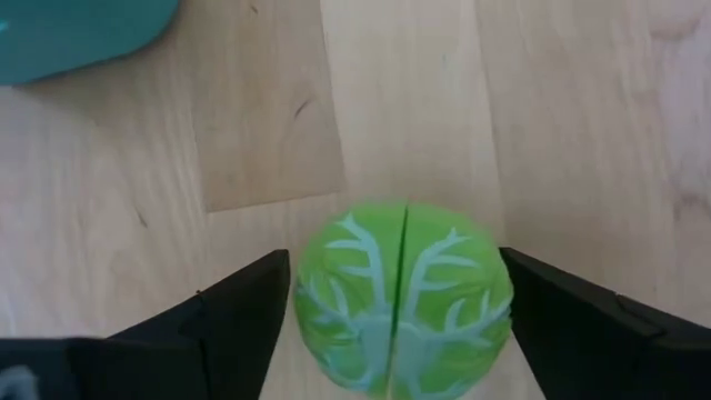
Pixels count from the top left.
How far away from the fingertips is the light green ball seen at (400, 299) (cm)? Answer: approx. 3.4 cm
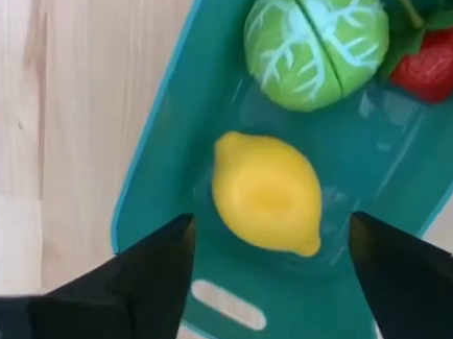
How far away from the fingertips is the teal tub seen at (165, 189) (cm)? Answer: approx. 5.5 cm
